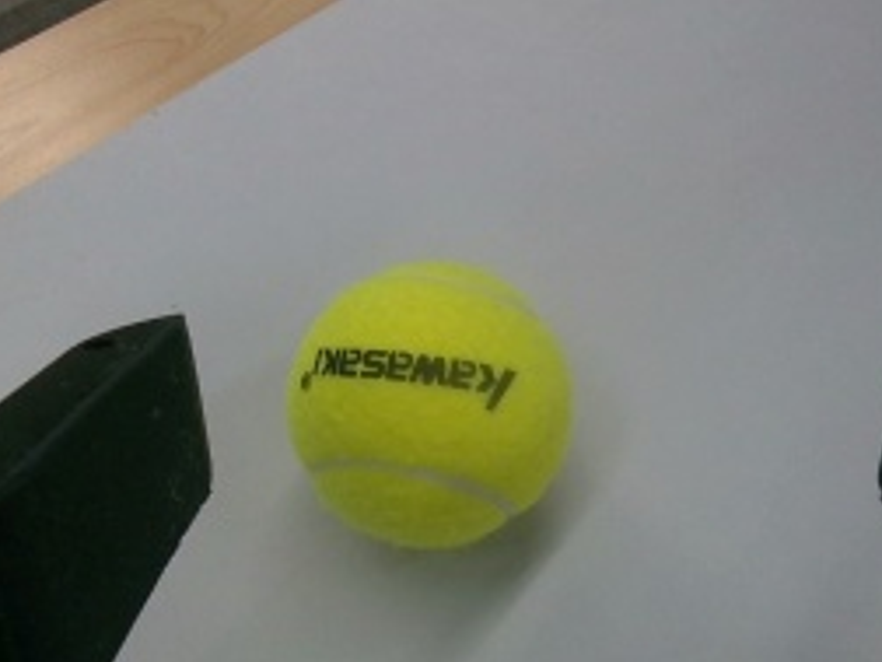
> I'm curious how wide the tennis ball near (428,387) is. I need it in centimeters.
6.0 centimeters
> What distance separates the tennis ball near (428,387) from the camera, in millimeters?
150 millimeters
